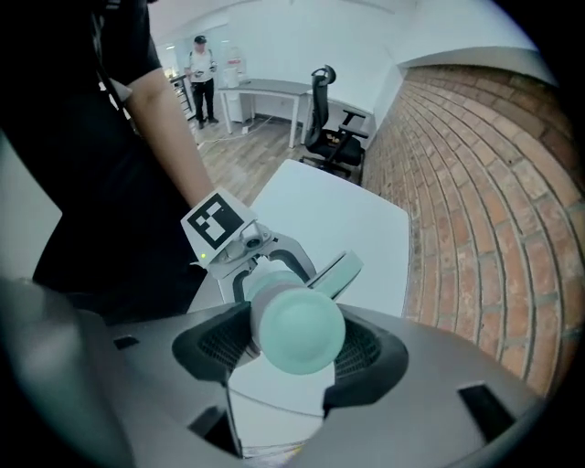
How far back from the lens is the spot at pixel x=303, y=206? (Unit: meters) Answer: 0.464 meters
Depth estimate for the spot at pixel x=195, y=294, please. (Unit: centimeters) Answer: 31.3 centimeters
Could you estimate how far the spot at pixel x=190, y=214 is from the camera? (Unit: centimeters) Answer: 14.3 centimeters
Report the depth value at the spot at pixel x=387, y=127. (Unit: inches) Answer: 43.5 inches
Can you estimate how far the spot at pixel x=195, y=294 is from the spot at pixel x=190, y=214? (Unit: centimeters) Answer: 28.3 centimeters
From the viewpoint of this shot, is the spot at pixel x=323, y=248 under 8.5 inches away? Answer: No
